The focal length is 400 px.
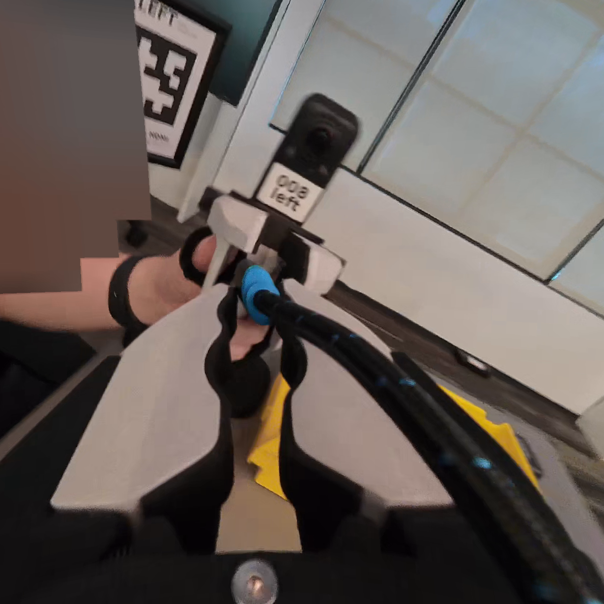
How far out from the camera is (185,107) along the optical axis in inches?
32.86

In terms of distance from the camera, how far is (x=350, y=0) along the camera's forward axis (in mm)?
2466

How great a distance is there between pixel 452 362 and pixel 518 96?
176.9cm

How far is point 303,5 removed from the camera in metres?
2.427

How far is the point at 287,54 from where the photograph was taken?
2.533 metres

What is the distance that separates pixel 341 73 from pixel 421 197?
3.187 ft

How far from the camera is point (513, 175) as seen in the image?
9.100 feet

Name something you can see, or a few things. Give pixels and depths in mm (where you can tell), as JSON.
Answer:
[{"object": "black braided HDMI cable", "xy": [427, 414]}, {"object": "glazed door", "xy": [504, 93], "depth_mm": 2602}, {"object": "framed marker", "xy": [167, 77], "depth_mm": 774}]

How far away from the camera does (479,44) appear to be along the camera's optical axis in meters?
2.515

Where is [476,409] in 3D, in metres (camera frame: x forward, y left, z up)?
(0.541, -0.222, -0.141)

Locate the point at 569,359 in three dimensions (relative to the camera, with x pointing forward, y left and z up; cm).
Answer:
(315.8, -194.1, -43.4)

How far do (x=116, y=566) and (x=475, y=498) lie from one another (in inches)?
2.15

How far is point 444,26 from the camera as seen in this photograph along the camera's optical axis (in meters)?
2.494

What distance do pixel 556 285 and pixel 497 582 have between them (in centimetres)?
343.8

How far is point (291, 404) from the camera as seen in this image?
81 mm
